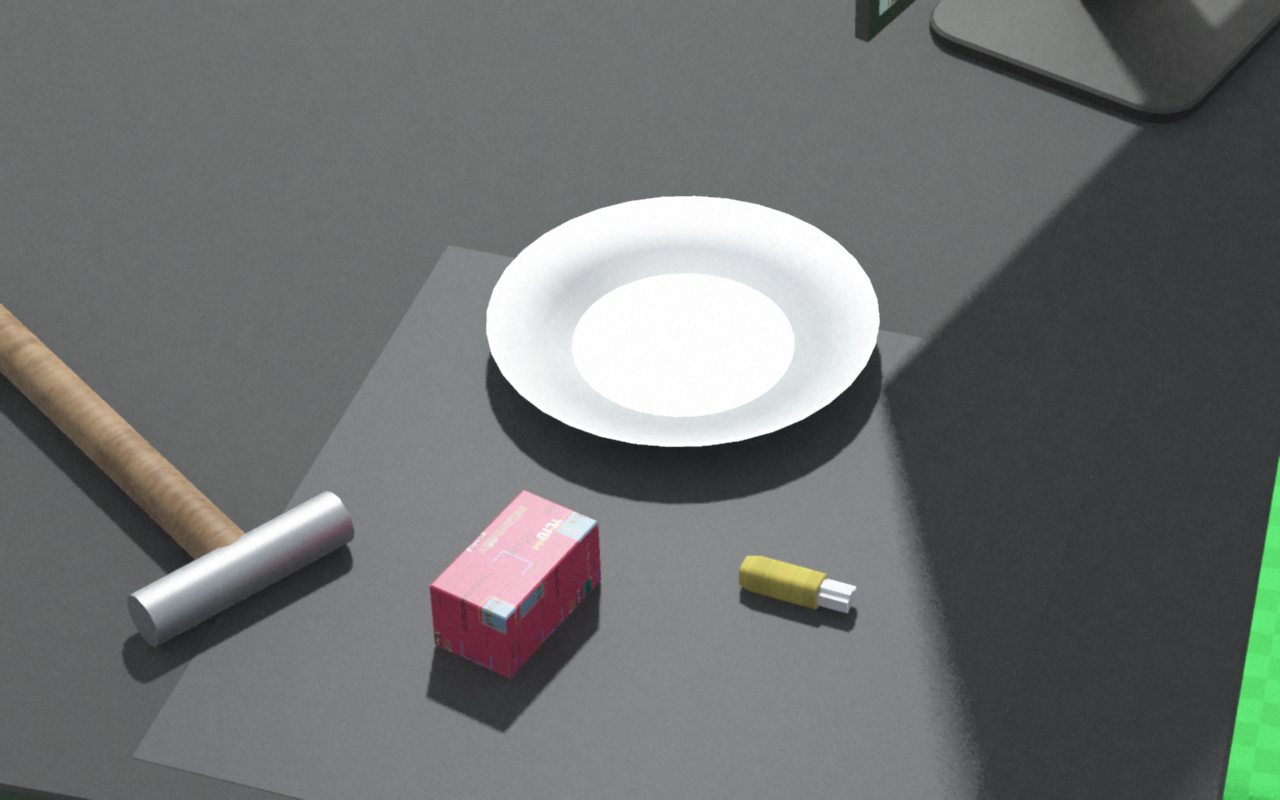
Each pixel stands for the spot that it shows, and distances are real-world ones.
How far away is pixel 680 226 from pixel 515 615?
1.046 feet

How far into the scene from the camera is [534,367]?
5.517ft

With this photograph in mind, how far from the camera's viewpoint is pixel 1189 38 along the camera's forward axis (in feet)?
6.207

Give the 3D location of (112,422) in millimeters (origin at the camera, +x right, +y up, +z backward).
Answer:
(-258, -11, -1641)

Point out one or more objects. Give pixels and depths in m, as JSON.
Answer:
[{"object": "plate", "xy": [682, 321], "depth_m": 1.722}, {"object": "plug", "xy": [794, 584], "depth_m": 1.560}]

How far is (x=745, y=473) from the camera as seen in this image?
1.639 meters

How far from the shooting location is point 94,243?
179.1cm

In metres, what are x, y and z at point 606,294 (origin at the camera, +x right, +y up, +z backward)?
(-0.017, 0.055, -1.740)

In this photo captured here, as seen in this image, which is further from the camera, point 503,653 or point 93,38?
point 93,38

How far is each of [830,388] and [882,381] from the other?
44 mm

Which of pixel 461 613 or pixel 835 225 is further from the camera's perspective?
pixel 835 225

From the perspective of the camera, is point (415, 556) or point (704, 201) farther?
point (704, 201)

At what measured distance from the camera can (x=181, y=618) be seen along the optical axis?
154.9cm

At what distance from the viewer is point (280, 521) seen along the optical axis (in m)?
1.583

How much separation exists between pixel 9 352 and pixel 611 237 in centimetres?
31.6

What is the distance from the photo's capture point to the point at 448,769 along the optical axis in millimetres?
1496

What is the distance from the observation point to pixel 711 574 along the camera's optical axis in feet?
5.204

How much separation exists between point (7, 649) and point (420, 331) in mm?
289
